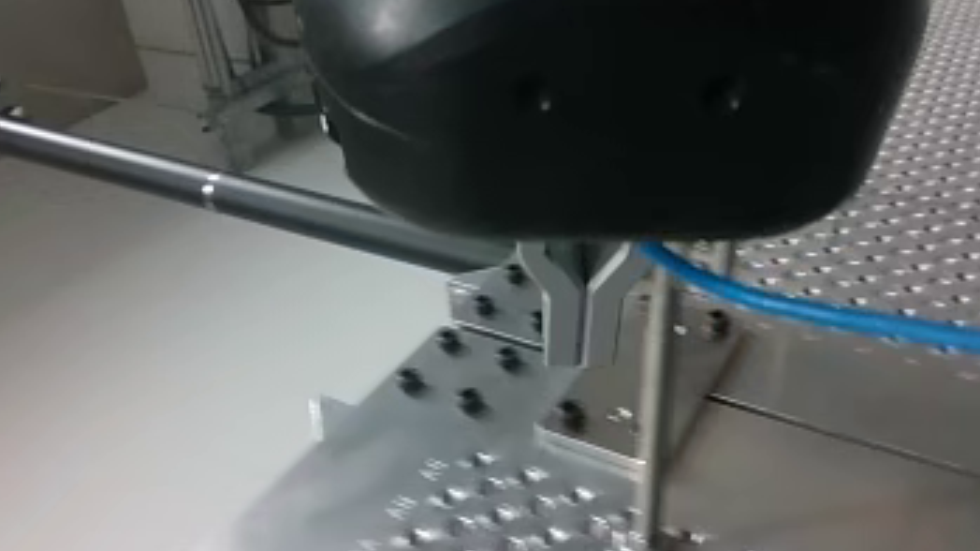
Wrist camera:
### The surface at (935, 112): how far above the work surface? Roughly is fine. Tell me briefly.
Its height is 0 centimetres.

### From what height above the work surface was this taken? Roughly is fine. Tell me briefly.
The camera is at 22 centimetres.

